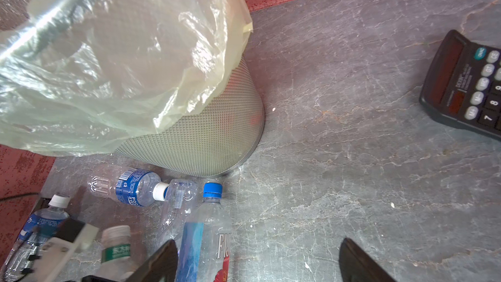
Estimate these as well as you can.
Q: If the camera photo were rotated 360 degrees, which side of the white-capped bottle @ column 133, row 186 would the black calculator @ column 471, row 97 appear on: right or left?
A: right
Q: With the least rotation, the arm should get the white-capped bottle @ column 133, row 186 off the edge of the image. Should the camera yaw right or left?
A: right
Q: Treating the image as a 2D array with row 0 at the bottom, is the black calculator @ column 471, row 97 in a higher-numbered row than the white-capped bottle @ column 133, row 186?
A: yes
